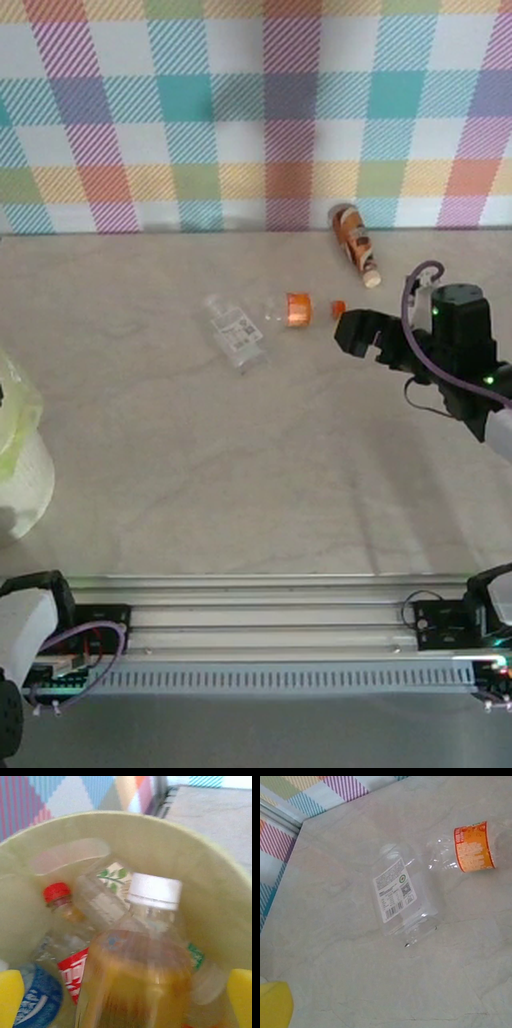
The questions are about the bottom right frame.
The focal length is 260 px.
Input: How much does the wrist need to advance for the fingertips to be even with the white label near [401, 896] in meters?
Output: 0.252 m
Input: Should the TCP slide left or right to align with the white label near [401, 896]?
Output: Left
